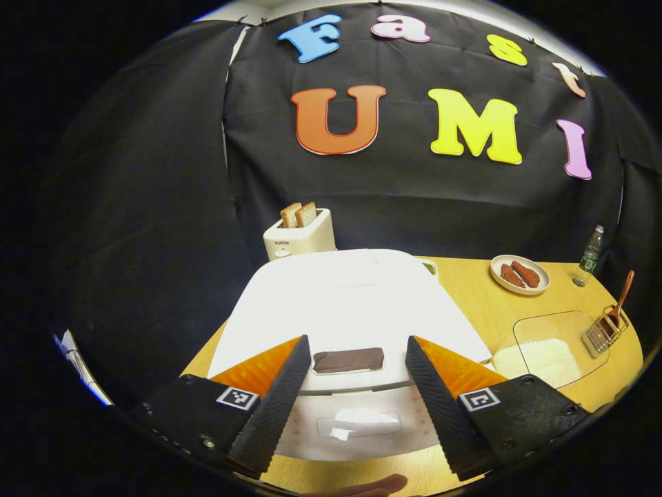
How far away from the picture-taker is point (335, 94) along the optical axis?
0.566 meters

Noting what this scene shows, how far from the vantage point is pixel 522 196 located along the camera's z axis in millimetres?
540

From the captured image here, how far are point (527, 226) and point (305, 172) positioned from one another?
85.0cm

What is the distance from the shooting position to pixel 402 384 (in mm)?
117

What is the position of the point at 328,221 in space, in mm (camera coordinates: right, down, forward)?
(-8, -82, 596)

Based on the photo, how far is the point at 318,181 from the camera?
71.0cm

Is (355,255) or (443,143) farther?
(443,143)

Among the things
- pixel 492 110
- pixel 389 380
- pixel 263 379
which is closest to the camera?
pixel 263 379

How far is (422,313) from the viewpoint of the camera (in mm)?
185

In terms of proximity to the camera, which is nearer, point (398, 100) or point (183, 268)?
point (398, 100)

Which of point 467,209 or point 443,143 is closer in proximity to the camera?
point 443,143

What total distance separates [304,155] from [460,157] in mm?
519

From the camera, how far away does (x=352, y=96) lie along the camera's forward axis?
561 mm

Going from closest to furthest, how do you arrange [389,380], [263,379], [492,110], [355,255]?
[263,379]
[389,380]
[355,255]
[492,110]

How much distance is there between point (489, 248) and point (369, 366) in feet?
2.544

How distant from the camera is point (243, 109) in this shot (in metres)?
0.610

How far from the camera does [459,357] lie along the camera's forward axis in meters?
0.101

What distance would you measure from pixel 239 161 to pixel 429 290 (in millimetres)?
798

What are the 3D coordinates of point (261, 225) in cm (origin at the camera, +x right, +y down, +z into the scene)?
(-27.1, -10.0, 81.9)

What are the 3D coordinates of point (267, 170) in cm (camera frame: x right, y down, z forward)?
(-23.6, -30.9, 71.7)

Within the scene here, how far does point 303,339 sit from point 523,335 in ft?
1.466

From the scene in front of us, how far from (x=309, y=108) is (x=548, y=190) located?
94.2cm

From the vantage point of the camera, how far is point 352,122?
1.987 feet
